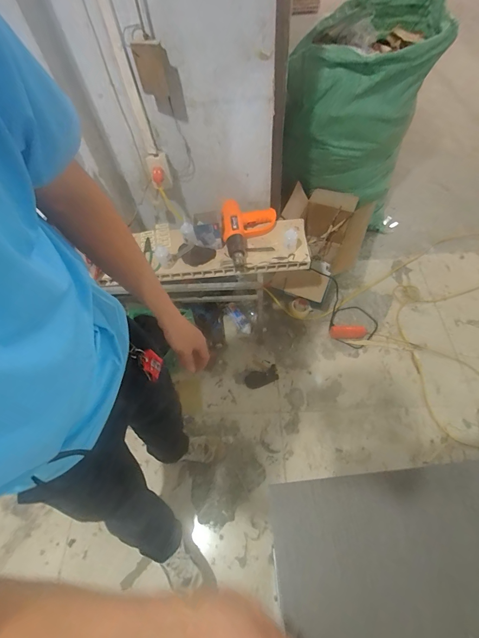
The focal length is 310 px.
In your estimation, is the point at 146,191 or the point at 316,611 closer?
the point at 316,611

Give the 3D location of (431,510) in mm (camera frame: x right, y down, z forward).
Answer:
(260, 261, 415)

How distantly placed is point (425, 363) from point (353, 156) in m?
0.94

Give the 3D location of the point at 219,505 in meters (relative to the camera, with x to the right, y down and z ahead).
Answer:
(-0.075, 0.708, 1.160)

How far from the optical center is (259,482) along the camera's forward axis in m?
1.19

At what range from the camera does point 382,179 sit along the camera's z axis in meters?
1.51

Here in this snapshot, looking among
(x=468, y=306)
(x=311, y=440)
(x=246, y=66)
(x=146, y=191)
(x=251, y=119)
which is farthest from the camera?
(x=468, y=306)

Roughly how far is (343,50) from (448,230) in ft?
3.44

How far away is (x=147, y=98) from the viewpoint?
86.3cm

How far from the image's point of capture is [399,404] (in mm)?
1258

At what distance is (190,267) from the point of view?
1057 millimetres

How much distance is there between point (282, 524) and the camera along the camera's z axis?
417 mm

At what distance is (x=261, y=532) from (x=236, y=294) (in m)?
0.91

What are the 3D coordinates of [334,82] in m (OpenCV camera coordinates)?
(0.338, -0.844, 1.089)

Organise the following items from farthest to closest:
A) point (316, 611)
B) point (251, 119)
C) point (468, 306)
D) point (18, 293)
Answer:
point (468, 306), point (251, 119), point (316, 611), point (18, 293)

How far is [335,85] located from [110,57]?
0.76m

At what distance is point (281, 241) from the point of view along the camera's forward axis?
1.07 meters

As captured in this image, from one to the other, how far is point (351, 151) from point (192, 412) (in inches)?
51.29

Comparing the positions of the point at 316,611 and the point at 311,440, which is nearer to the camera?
the point at 316,611

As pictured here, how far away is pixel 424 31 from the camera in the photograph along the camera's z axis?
3.826 ft

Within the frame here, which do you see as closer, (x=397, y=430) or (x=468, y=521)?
(x=468, y=521)

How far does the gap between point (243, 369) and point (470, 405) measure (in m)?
0.92

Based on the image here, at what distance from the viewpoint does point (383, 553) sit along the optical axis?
0.40 metres
